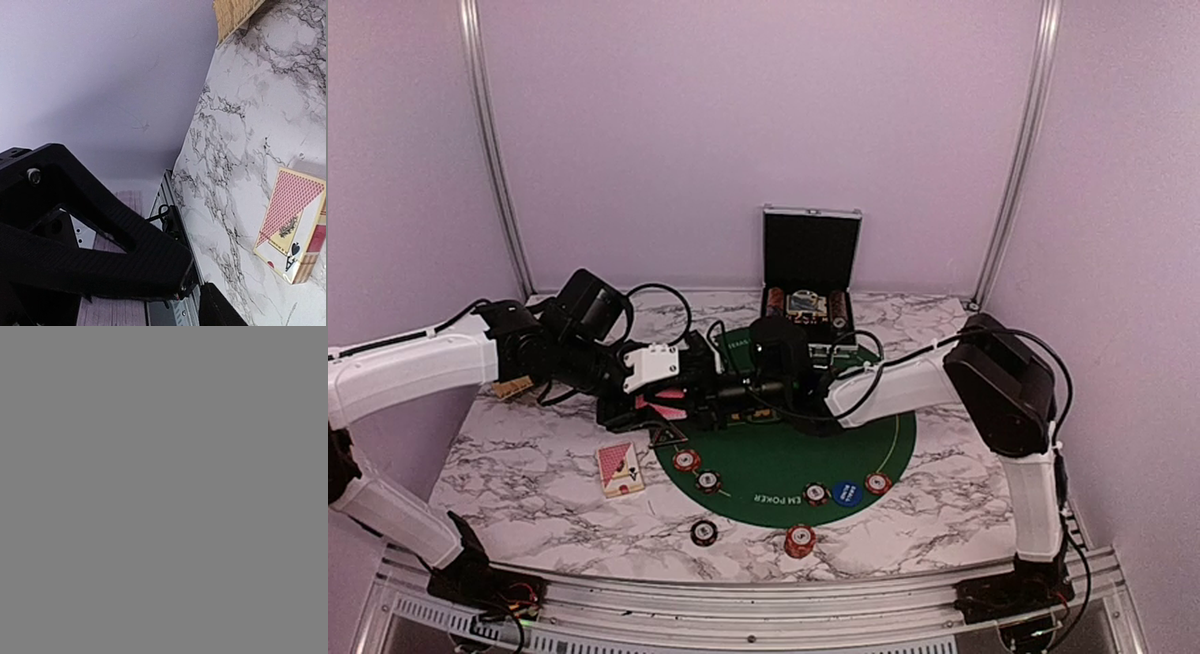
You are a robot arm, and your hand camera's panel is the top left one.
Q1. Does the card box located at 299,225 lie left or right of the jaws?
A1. right

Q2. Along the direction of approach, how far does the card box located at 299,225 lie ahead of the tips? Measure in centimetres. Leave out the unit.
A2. 7.8

